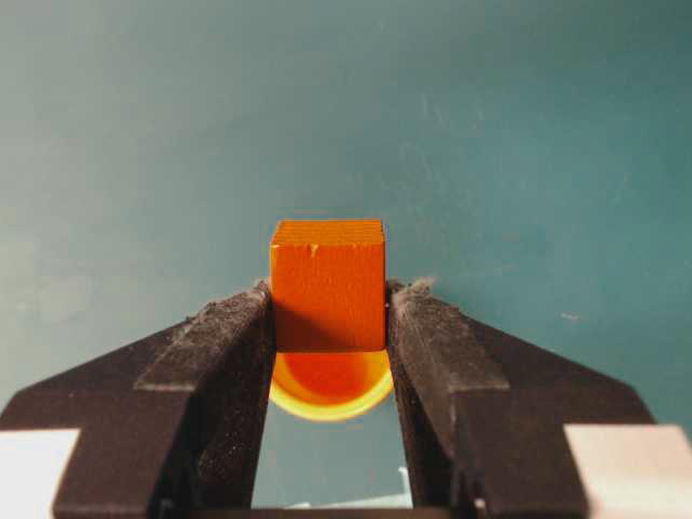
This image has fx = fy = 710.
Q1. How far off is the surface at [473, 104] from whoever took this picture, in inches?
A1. The z-distance from the camera to the surface at [473, 104] is 13.6 inches.

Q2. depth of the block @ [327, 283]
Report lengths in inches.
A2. From where the picture was taken, the block @ [327, 283] is about 5.8 inches away.

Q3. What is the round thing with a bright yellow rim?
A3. A small cup or bowl

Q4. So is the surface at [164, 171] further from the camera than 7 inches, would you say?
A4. yes

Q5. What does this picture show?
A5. A dark gripper holds an orange block above a teal surface, with a round yellow-rimmed container partly hidden behind it.

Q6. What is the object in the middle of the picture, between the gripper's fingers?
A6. An orange block

